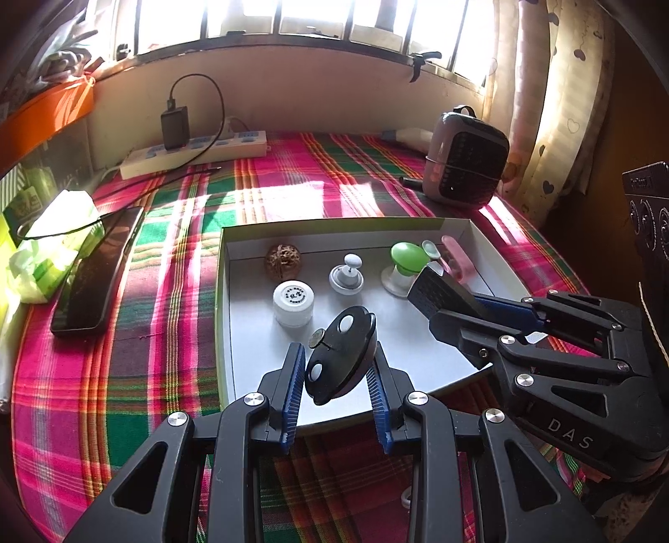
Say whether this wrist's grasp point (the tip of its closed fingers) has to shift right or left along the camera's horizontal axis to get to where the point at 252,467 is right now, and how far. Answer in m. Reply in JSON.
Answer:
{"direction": "left", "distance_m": 0.022}

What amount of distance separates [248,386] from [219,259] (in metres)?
0.084

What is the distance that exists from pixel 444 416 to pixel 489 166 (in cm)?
33.7

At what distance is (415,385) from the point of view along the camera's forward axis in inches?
6.11

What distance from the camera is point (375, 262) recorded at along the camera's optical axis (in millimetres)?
226

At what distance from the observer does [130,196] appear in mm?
260

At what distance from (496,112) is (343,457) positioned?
2.179 feet

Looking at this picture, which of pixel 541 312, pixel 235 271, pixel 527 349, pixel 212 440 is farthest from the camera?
pixel 235 271

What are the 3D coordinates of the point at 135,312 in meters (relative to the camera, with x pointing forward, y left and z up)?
(0.157, 0.155, -0.022)

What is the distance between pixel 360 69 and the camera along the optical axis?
1.284ft

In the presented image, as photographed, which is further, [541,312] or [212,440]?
[541,312]

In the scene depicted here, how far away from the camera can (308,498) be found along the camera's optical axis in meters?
0.102

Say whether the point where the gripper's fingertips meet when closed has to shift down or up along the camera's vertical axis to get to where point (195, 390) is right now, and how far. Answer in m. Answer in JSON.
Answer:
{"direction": "down", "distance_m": 0.031}

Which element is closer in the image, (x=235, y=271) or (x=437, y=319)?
(x=437, y=319)

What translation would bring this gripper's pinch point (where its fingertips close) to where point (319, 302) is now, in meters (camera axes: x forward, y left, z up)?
(0.059, 0.011, 0.021)

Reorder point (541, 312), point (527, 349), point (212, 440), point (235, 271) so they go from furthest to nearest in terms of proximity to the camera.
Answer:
point (235, 271), point (541, 312), point (527, 349), point (212, 440)

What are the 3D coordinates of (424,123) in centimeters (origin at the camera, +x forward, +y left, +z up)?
(51.2, -21.8, 39.0)

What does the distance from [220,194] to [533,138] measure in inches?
23.07

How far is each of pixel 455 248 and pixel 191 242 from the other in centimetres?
24.6

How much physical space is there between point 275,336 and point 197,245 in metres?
0.120

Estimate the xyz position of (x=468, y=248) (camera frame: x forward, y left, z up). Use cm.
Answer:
(24.9, -14.4, 3.8)

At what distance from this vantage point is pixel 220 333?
0.131 meters

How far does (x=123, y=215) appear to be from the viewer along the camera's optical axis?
214 mm

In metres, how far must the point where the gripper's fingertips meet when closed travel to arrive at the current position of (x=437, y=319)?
0.059

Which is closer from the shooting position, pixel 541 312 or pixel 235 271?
pixel 541 312

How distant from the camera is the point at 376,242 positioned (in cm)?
23.2

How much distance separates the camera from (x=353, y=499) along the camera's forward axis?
104mm
